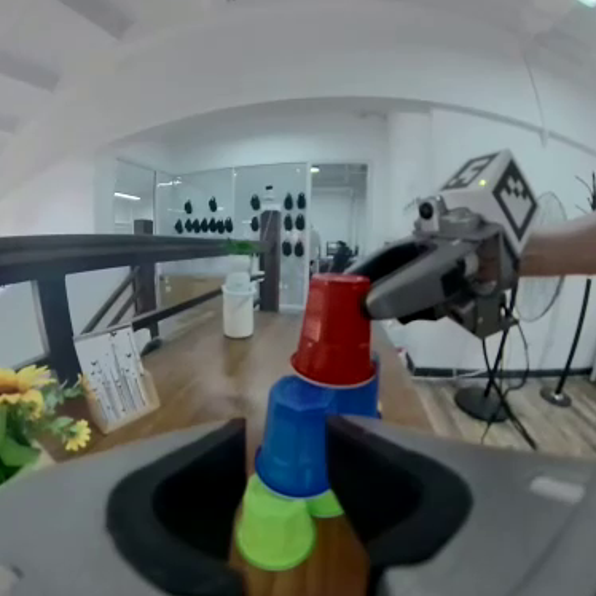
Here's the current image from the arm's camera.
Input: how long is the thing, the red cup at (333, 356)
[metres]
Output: I'd guess 0.081 m.
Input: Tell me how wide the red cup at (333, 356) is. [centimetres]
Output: My estimate is 5.1 cm.
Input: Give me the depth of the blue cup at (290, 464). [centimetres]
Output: Its depth is about 15.2 cm.
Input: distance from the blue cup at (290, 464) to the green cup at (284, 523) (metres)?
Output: My estimate is 0.047 m.
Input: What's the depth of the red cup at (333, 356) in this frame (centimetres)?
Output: Its depth is about 16.7 cm.
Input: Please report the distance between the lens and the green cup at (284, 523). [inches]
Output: I'd say 5.4 in.
